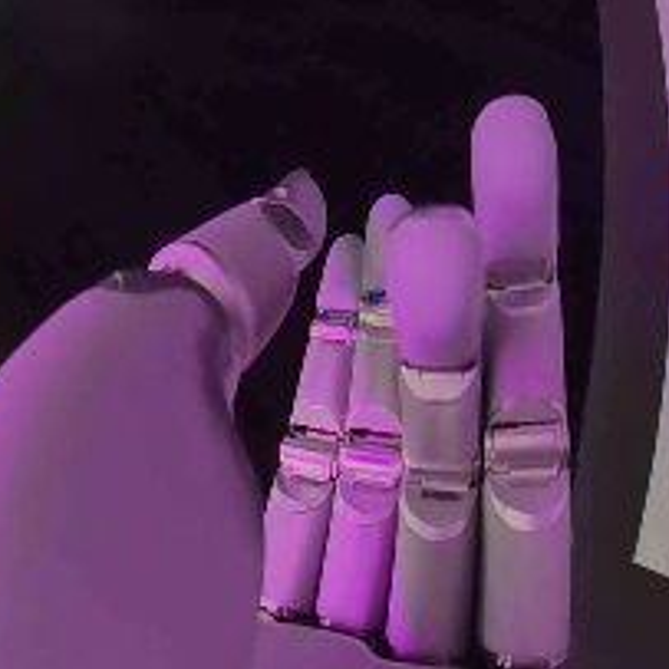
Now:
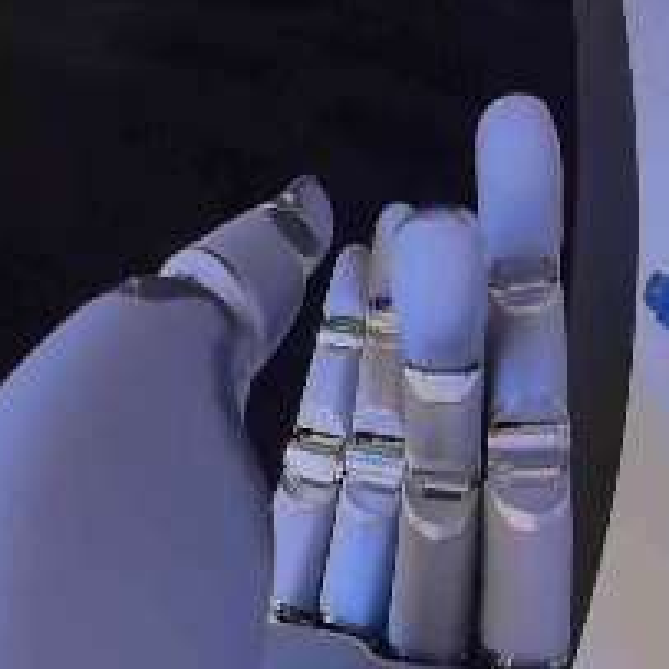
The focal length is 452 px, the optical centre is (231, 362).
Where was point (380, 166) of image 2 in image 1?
[400, 91]
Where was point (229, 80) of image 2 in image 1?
[240, 22]
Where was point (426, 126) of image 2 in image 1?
[443, 49]
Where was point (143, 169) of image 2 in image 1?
[160, 120]
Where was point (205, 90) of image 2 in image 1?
[218, 35]
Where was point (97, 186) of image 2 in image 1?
[115, 142]
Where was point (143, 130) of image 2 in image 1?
[157, 81]
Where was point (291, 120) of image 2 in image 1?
[306, 54]
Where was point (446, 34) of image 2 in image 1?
out of view
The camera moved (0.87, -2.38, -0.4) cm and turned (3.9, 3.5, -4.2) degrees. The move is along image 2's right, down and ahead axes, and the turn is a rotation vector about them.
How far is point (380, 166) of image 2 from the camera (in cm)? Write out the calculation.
Match in image 1: (400, 91)
Lens distortion: too large to triangulate
Estimated depth ≈ 61.2 cm
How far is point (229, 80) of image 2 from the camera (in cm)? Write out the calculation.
Match in image 1: (240, 22)
Lens distortion: too large to triangulate
Estimated depth ≈ 68.2 cm
